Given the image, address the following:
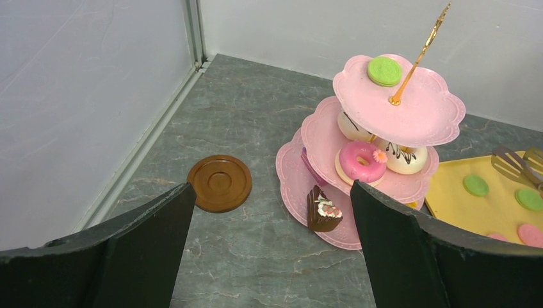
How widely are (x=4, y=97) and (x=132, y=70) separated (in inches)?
8.47

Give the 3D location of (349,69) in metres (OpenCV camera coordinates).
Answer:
(0.094, -0.109, 0.354)

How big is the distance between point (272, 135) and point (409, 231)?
47.7 centimetres

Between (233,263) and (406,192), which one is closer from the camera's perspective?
(406,192)

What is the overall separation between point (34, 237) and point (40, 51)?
25.6 centimetres

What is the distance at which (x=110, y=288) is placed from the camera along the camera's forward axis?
0.238ft

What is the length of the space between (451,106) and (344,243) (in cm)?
23.8

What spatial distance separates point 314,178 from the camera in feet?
1.603

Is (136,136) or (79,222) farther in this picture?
(136,136)

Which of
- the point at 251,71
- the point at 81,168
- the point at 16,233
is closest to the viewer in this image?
the point at 16,233

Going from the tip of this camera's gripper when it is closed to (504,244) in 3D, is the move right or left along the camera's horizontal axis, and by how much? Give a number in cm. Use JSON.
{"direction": "right", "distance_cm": 6.0}

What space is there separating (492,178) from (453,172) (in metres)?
0.080

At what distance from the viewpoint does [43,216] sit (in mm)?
393

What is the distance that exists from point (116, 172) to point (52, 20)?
0.274m

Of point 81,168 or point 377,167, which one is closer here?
point 377,167

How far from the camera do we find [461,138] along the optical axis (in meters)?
0.601

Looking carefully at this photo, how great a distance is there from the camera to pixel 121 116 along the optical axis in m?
0.503

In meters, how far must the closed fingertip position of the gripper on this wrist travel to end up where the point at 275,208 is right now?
0.321

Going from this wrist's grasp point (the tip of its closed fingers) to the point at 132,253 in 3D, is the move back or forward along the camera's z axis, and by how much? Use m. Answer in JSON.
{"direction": "back", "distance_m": 0.065}

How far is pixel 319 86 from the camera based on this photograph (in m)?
0.662

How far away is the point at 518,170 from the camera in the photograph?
55.6 centimetres

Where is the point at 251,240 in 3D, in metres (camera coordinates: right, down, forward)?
(-0.038, 0.132, 0.426)

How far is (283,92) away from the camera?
63.7 centimetres

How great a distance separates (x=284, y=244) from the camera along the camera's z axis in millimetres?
428

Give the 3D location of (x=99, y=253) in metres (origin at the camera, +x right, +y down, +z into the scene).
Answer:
(-0.044, 0.025, 0.068)

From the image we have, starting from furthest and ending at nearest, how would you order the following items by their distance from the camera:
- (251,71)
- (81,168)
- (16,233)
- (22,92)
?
(251,71) > (81,168) > (16,233) > (22,92)

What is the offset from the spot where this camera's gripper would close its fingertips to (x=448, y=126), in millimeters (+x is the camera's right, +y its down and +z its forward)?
(199, -51, 164)
